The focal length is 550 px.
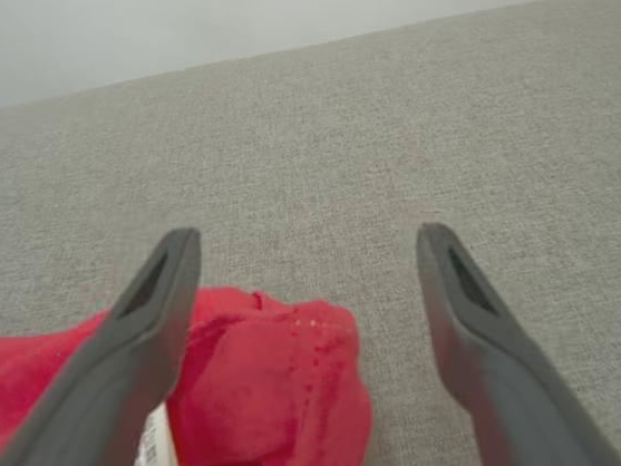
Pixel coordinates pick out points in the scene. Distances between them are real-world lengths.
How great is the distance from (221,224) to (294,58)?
0.602 ft

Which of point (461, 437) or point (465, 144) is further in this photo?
point (465, 144)

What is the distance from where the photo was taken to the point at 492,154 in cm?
24.2

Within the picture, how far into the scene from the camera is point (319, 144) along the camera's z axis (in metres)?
0.27

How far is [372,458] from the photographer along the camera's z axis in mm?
157

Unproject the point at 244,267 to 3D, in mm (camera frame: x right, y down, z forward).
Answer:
(-25, 13, 213)

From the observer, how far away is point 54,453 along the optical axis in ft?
0.21

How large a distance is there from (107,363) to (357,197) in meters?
0.17

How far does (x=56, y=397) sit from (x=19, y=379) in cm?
10.8

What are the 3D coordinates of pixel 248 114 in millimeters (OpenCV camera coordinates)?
(-35, -67, 307)

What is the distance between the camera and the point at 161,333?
8.5 cm

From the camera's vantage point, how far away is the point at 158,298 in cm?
8.9

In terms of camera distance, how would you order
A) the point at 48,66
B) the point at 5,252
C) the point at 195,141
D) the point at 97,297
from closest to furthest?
the point at 97,297
the point at 5,252
the point at 195,141
the point at 48,66

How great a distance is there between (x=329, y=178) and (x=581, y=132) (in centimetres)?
11.9

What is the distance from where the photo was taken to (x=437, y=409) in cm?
16.4

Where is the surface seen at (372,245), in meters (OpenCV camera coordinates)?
(0.024, 0.005, 0.211)

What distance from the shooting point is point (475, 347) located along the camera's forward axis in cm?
8.1

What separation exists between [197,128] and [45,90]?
0.35 meters

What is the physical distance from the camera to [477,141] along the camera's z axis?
25.1 centimetres

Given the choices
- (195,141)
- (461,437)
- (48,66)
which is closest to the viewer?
(461,437)

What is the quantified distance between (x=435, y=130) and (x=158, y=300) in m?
0.20

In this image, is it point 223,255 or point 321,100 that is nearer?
point 223,255

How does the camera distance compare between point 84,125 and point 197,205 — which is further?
point 84,125
